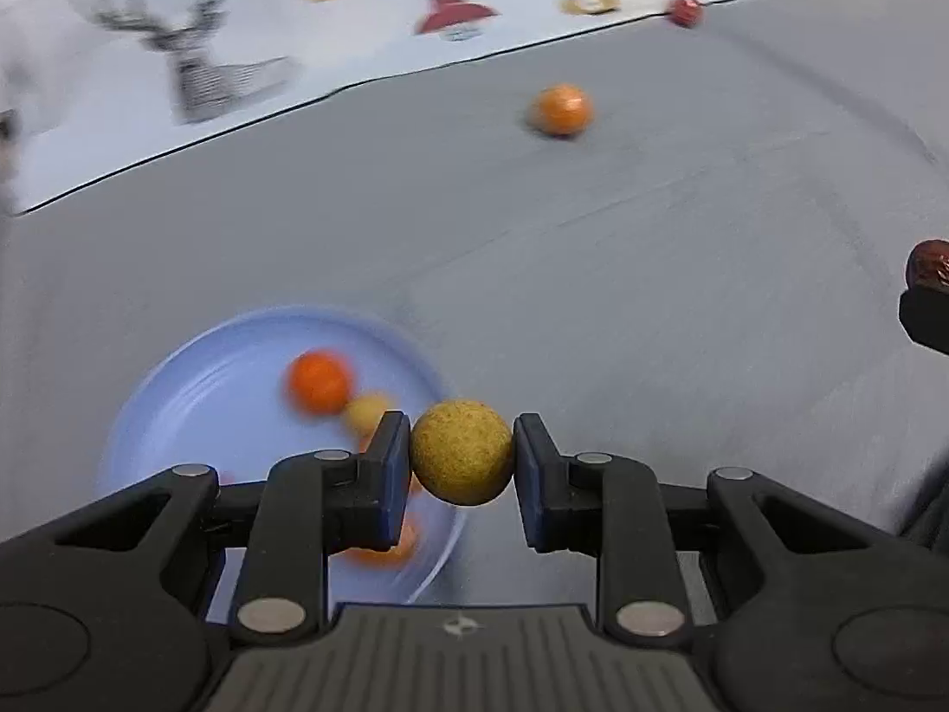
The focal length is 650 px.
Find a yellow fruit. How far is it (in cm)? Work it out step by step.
Location: (462, 443)
Opposite edges: (461, 399), (461, 505)
Size in pixels = 505 - 399 = 106 px
True size: about 2.2 cm
Depth = focal length * true size / size in pixels = 650 * 2.2 / 106 = 13.5 cm
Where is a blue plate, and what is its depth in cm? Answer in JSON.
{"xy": [212, 404], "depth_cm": 34.7}
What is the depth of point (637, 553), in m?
0.073
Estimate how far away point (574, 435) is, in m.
0.335
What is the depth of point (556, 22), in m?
0.588
